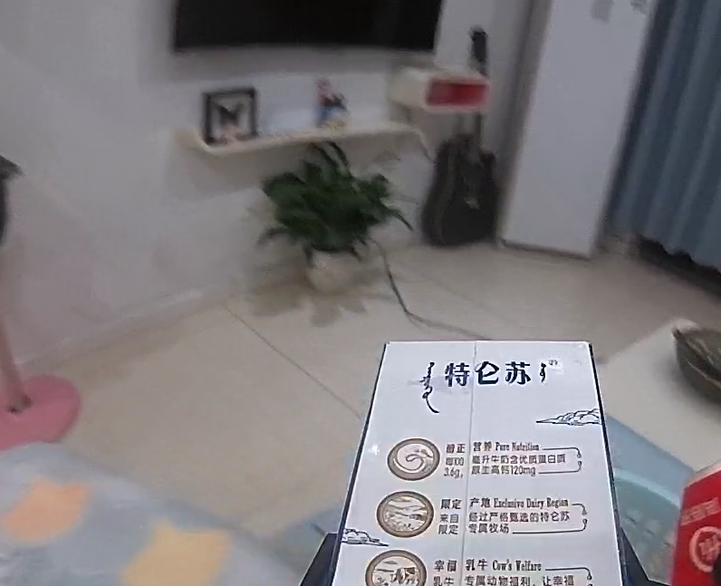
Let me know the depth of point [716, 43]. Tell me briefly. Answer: Point [716, 43] sits 203.4 cm from the camera.
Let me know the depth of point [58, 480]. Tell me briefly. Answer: Point [58, 480] sits 29.1 cm from the camera.
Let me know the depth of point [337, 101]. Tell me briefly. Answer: Point [337, 101] sits 198.4 cm from the camera.
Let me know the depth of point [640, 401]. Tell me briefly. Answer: Point [640, 401] sits 93.2 cm from the camera.
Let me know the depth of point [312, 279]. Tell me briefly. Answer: Point [312, 279] sits 202.9 cm from the camera.
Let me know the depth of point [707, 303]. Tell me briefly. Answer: Point [707, 303] sits 231.5 cm from the camera.
